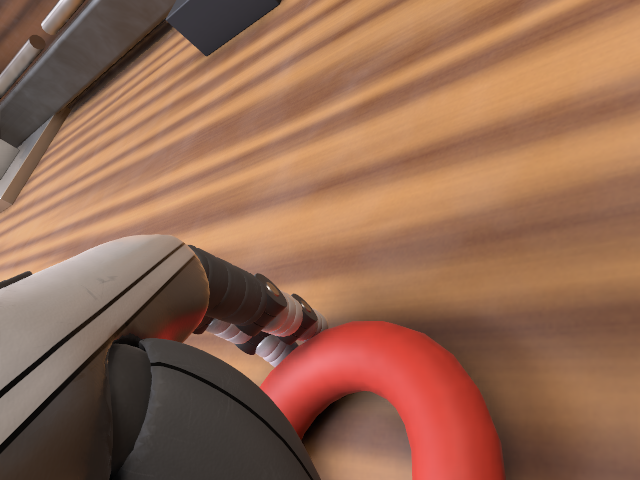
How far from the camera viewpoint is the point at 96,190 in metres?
0.627

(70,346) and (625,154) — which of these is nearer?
(70,346)

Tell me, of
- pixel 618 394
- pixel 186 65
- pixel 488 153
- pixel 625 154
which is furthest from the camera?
pixel 186 65

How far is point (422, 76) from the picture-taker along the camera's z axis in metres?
0.280

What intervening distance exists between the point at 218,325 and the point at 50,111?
108.8cm

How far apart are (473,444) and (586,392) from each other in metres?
0.038

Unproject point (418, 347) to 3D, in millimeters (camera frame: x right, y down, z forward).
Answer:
(32, 35, 163)

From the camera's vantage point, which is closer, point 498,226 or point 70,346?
point 70,346

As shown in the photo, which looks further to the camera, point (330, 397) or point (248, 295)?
point (330, 397)

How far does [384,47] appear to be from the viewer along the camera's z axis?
0.325 meters

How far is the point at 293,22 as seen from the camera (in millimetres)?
461

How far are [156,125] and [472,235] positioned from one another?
486 mm

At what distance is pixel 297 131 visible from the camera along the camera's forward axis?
13.63 inches

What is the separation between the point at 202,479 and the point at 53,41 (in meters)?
1.085

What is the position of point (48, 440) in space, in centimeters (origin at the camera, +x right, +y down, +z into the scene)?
(-3.2, 2.4, 6.0)

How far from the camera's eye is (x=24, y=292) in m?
0.080

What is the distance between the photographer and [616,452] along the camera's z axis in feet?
0.435

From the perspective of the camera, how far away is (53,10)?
0.833 m

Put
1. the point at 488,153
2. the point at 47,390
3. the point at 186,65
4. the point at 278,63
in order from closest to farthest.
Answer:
the point at 47,390 → the point at 488,153 → the point at 278,63 → the point at 186,65

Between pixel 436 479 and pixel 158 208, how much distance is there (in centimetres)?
37.3

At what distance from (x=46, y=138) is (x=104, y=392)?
1172 mm

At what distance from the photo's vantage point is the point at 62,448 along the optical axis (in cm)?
6.2

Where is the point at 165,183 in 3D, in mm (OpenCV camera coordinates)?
(-144, -53, 471)
